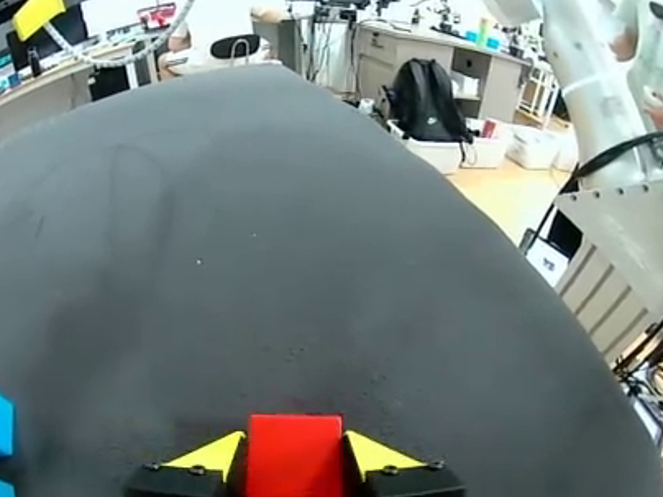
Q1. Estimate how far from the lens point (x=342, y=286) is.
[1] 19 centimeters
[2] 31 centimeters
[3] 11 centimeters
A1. [1] 19 centimeters

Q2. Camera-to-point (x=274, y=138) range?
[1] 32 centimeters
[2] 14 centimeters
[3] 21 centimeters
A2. [1] 32 centimeters

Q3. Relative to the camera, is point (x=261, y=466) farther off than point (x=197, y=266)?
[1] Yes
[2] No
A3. [2] No

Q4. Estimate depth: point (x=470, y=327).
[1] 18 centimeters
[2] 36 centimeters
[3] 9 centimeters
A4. [1] 18 centimeters

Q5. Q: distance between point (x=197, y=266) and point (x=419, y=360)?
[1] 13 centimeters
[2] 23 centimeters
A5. [1] 13 centimeters

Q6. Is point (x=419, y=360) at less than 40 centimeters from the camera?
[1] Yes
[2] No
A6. [1] Yes

